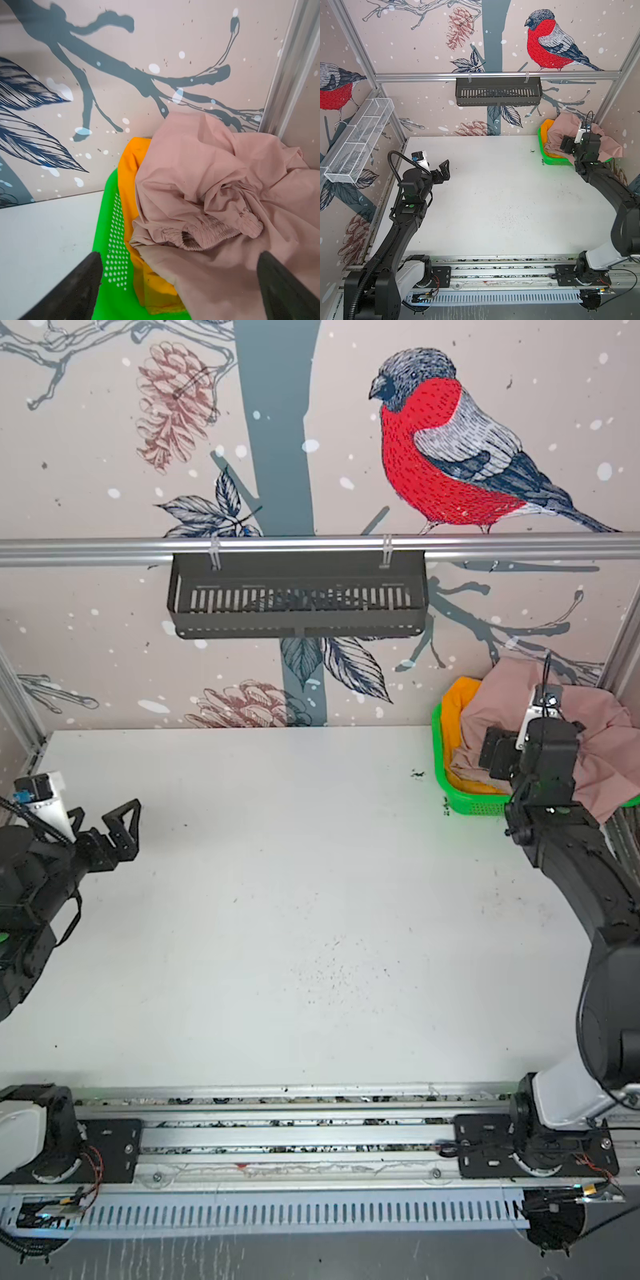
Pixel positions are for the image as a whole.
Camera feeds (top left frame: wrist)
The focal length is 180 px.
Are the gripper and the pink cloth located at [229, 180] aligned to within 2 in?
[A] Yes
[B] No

B

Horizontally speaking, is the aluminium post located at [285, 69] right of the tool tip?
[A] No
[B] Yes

B

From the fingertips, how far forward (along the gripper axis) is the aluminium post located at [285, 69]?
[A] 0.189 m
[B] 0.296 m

B

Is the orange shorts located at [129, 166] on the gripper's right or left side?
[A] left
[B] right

A

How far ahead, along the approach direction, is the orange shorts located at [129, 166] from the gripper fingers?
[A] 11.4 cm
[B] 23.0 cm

B

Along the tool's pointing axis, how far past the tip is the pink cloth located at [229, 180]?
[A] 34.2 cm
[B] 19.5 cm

B

